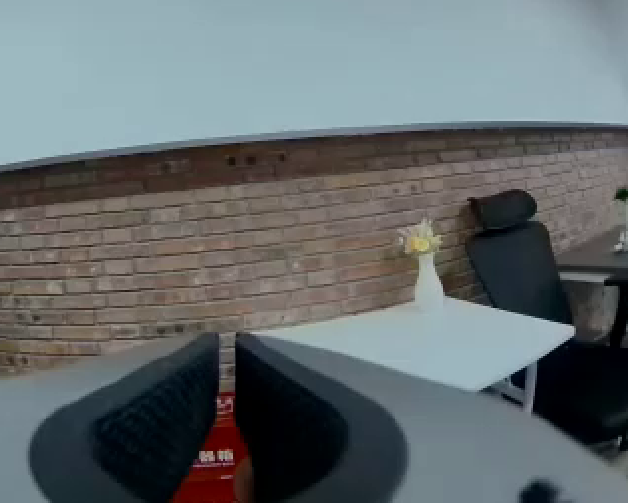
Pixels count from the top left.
Q1. Assess if the white table at 438,335 is at a larger distance from the camera than point 318,277.
A1. No

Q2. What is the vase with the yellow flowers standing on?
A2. It is standing on a white table.

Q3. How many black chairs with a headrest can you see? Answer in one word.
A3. One

Q4. Say whether the small vase at 426,263 is located less than 2000 millimetres from the camera that shot this.
A4. Yes

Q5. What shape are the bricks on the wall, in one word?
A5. Rectangular

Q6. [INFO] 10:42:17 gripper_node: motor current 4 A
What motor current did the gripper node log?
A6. The gripper node logged a motor current of 4 A.

